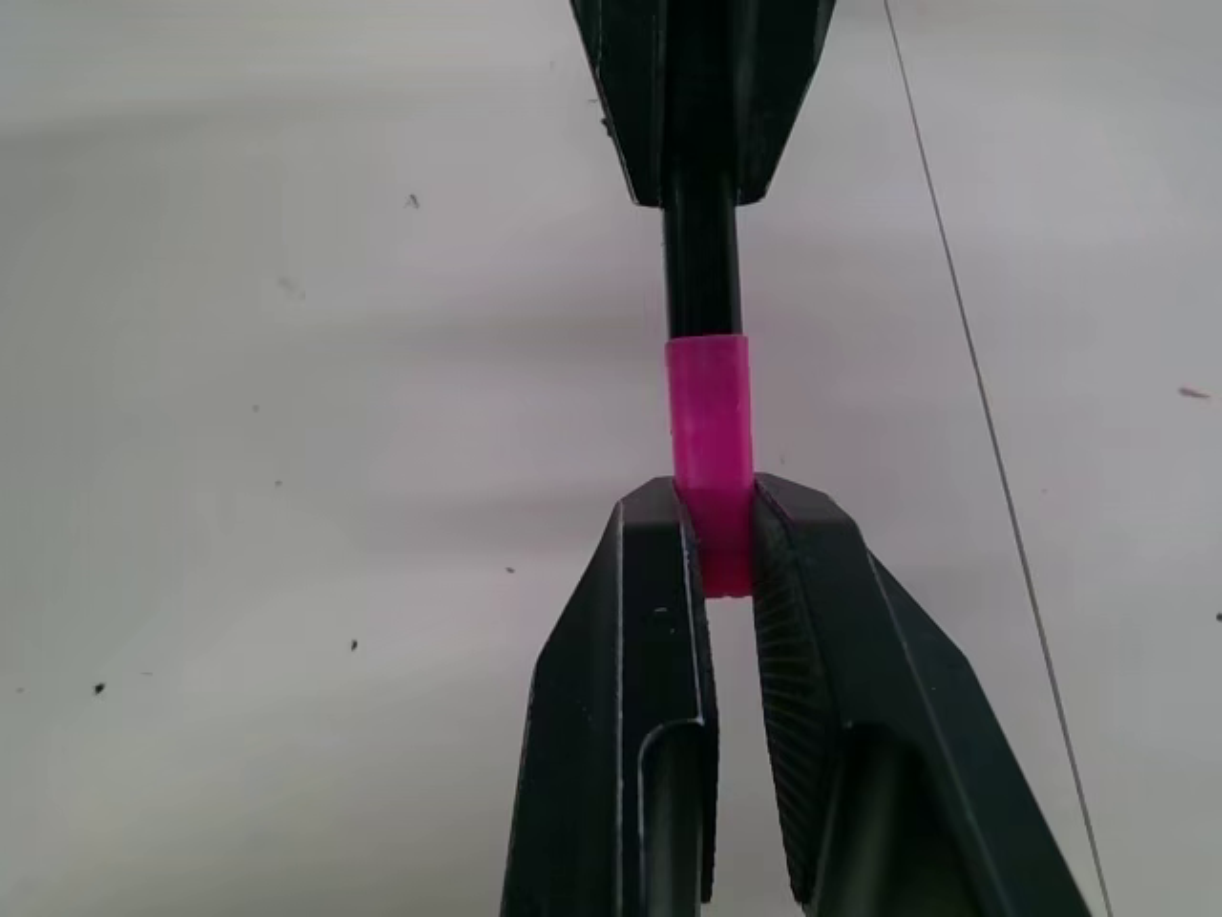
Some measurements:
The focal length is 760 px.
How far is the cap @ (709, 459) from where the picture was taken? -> 0.093 m
